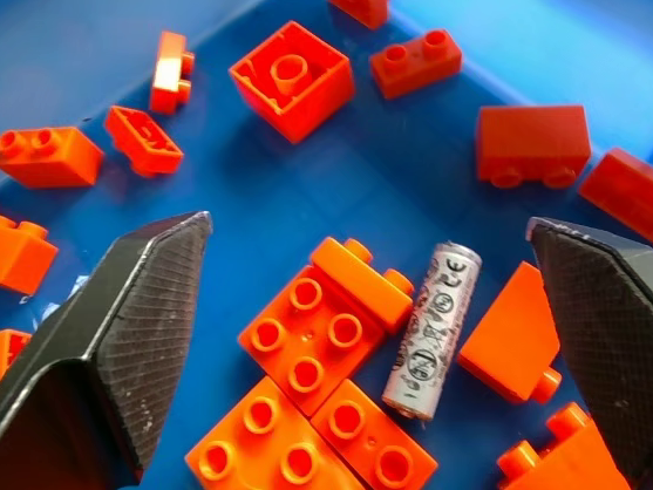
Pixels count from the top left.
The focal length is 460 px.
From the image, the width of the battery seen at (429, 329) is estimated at 1.3 cm.
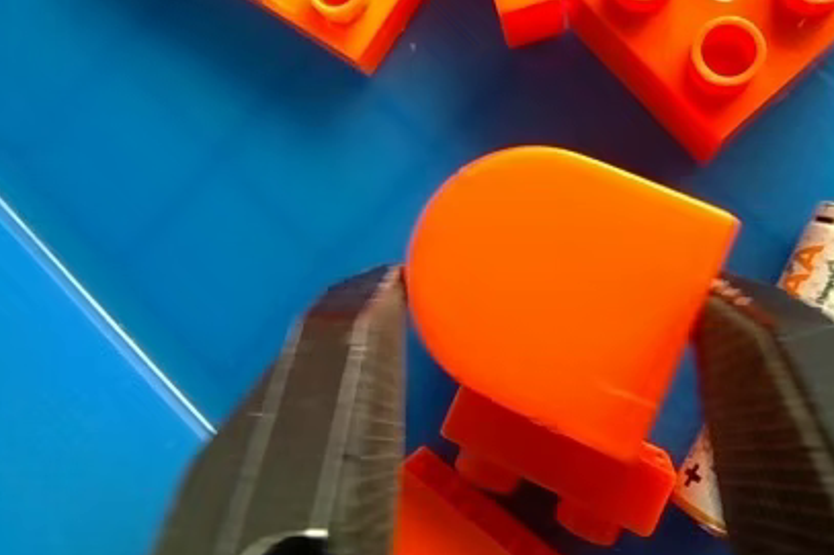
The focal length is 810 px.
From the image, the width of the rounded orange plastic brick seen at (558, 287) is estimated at 3.3 cm.
